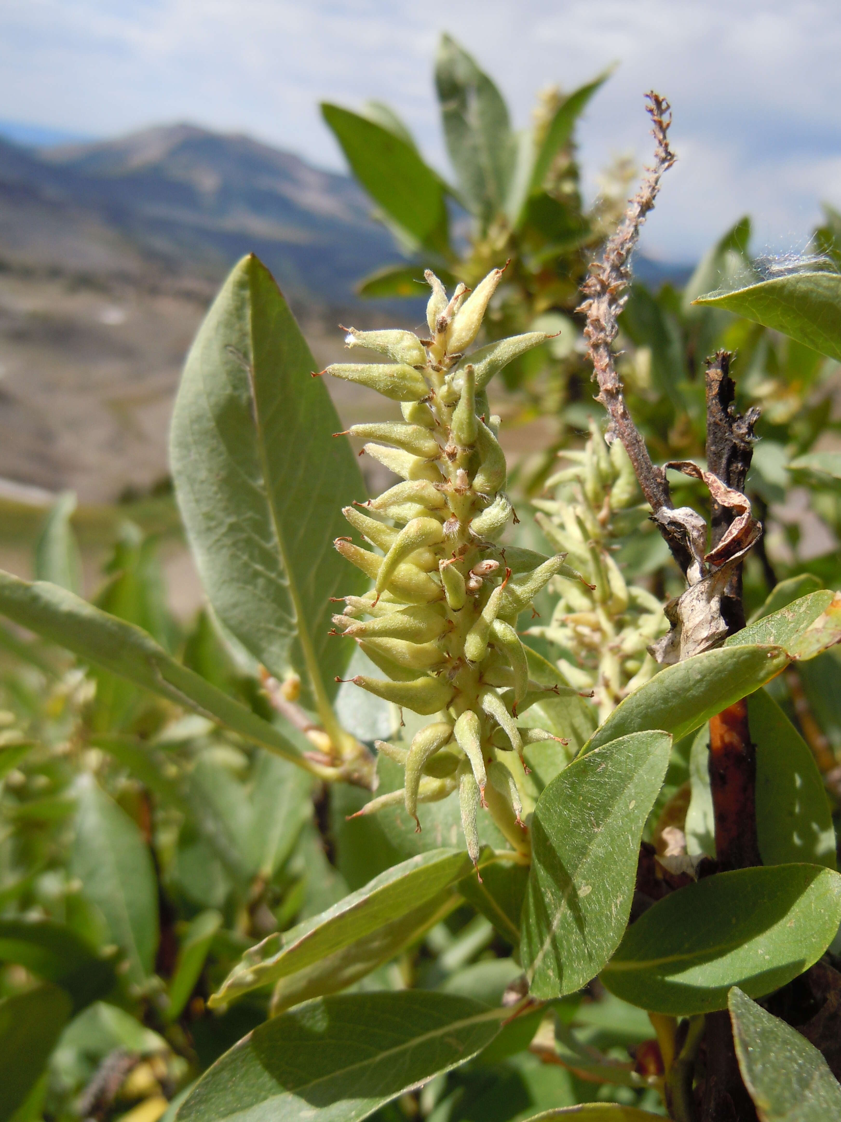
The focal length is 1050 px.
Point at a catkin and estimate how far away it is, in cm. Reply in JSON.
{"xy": [446, 566], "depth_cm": 6.8}
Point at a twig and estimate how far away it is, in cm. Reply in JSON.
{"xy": [608, 328], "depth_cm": 7.8}
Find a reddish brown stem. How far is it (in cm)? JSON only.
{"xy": [734, 788], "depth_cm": 8.1}
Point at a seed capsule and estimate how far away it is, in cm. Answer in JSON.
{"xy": [469, 810], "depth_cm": 6.9}
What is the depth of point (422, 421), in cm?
7.2
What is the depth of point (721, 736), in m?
0.08
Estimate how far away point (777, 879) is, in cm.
7.3
